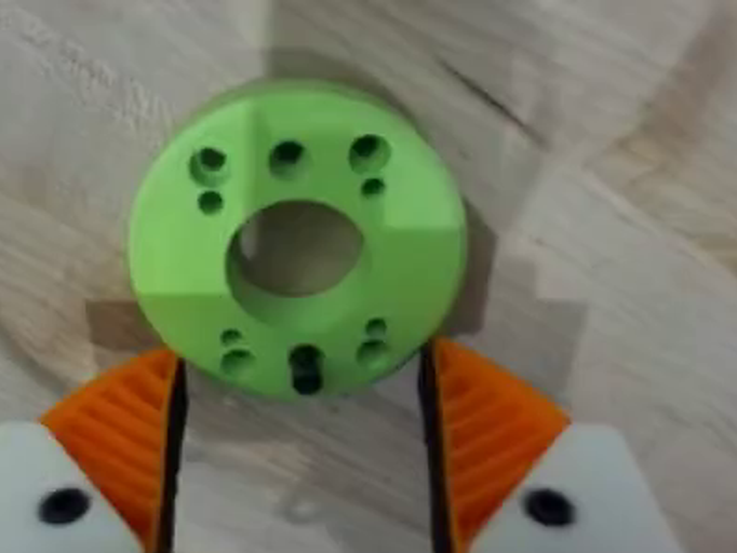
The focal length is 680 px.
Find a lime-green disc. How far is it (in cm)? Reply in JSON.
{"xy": [293, 140], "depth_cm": 16.0}
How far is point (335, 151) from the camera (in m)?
0.161
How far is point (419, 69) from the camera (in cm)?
17.0
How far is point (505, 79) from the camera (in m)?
0.172
